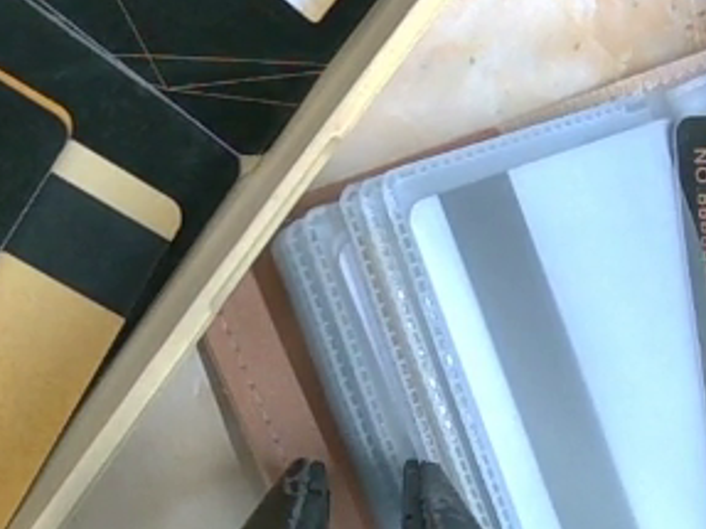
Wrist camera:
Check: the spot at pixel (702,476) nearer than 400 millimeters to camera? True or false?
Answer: True.
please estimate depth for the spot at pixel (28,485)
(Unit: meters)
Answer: 0.140 meters.
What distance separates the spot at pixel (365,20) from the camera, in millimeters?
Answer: 163 millimeters.
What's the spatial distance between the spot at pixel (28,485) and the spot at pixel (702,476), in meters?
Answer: 0.101 meters.
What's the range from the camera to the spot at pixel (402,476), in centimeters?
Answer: 15.0 centimeters.
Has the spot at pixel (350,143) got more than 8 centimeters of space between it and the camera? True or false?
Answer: True.
